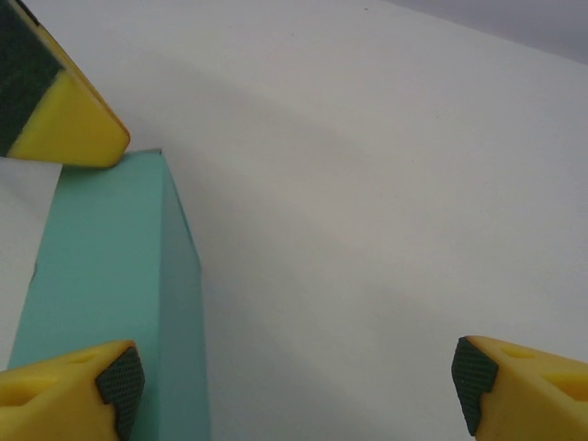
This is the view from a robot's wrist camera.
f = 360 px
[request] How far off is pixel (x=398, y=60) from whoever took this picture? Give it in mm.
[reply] That's 453mm.
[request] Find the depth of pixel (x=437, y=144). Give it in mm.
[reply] Roughly 348mm from the viewpoint.
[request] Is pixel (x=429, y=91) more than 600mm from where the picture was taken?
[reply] no
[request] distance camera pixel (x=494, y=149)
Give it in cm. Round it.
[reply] It's 35cm away.
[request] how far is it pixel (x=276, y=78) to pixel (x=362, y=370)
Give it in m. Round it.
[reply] Around 0.33m, point to point.
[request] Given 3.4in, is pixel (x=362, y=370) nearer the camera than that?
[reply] no
